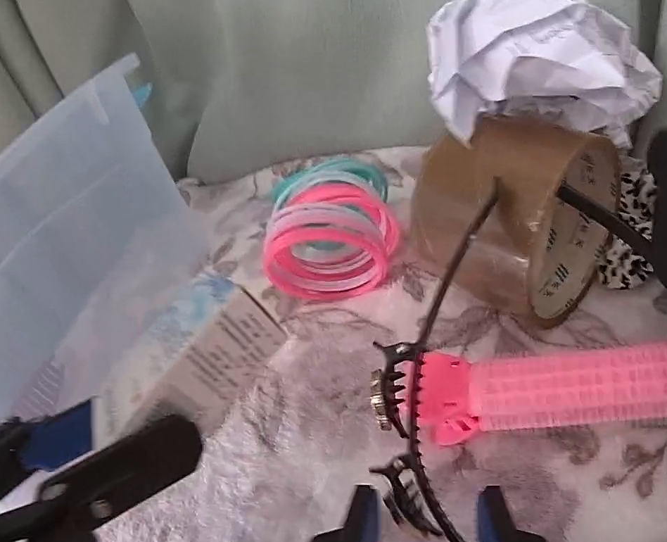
- Distance of point (351, 526) from the lens? Answer in inches. Round it.
- 3 inches
- Let me know the depth of point (594, 146). Answer in inches. Round it.
- 5 inches
- Could you estimate how far point (504, 91) is from the camera? Answer in inches. Round it.
- 5 inches
- In three-dimensional space, how far apart are point (329, 45) and point (351, 526)? Answer in inches. Round it.
- 11 inches
- dist point (514, 44) to point (396, 181)? Answer in inches. Round it.
- 6 inches
- quick check: point (329, 45) or point (514, 44) closer to cam?
- point (514, 44)
